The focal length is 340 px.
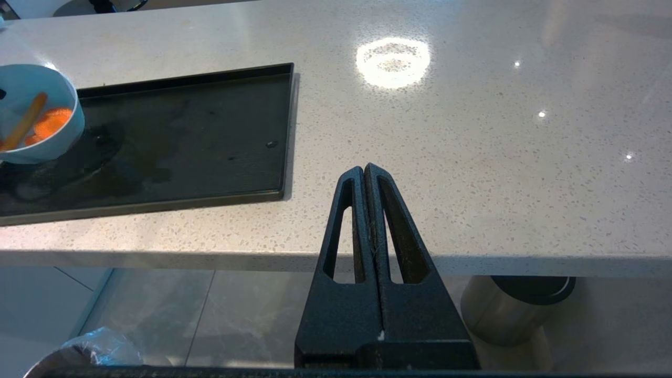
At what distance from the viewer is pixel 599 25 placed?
482 millimetres

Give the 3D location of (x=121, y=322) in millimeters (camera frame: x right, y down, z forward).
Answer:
(-698, 414, 1074)

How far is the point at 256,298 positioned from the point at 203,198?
2.714ft

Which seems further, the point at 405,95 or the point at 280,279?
the point at 280,279

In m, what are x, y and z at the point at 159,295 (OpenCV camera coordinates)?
(-0.595, 0.343, 1.119)

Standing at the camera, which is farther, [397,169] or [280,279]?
[280,279]

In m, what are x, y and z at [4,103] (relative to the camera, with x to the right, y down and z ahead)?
(-0.405, -0.110, 0.405)

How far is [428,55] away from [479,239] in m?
0.30

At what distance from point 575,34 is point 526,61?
4.06 inches

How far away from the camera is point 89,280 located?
1032 mm

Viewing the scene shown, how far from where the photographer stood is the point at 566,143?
353 mm

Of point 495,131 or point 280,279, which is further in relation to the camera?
point 280,279

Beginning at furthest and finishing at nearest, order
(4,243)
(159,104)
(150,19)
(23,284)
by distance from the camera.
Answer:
(23,284) > (150,19) > (159,104) > (4,243)

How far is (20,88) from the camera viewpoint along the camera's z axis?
1.331ft

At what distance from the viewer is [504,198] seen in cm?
31.8

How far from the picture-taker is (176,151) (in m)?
0.40

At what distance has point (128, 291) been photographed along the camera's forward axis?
1.14 metres

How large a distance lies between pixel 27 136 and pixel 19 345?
0.77 m

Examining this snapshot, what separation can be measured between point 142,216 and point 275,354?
2.522 feet

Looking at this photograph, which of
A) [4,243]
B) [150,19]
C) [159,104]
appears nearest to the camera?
[4,243]

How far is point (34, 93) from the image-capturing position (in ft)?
1.35

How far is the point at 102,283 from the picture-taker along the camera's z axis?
1.10 meters

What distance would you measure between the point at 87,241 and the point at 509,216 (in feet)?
1.30
